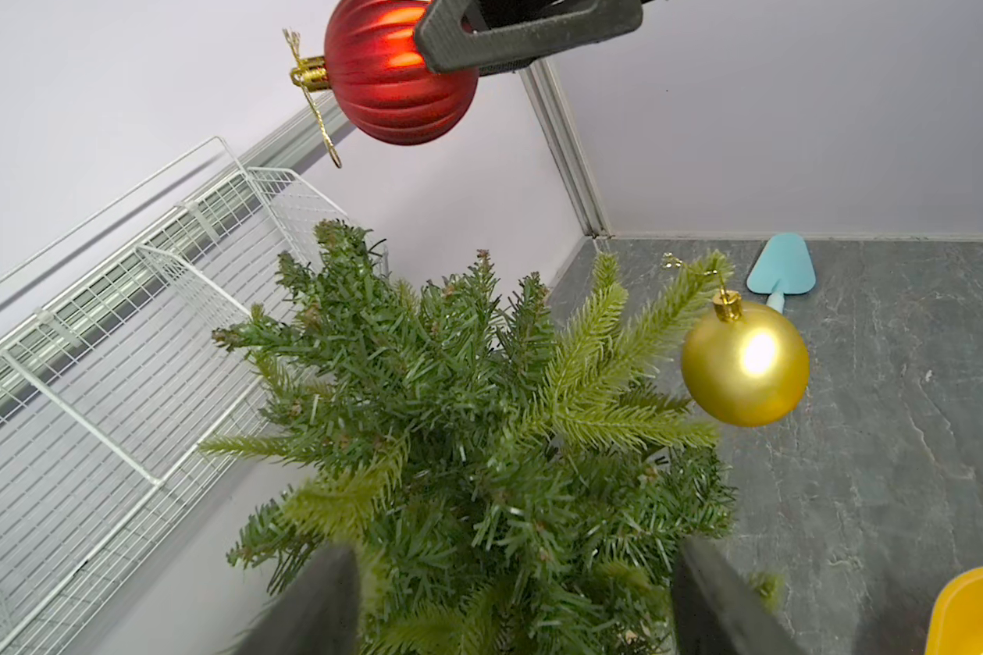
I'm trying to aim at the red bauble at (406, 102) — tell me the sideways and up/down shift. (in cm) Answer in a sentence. Correction is 3.3 centimetres left and 5.6 centimetres up.
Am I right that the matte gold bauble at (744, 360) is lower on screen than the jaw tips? No.
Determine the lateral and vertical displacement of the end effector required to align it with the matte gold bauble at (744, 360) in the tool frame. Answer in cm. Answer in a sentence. Move the gripper 11.1 centimetres right and 5.6 centimetres down.
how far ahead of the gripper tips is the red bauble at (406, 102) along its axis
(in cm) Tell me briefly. 12.2 centimetres or so.
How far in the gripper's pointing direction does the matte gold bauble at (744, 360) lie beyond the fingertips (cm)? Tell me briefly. 13.9 centimetres.
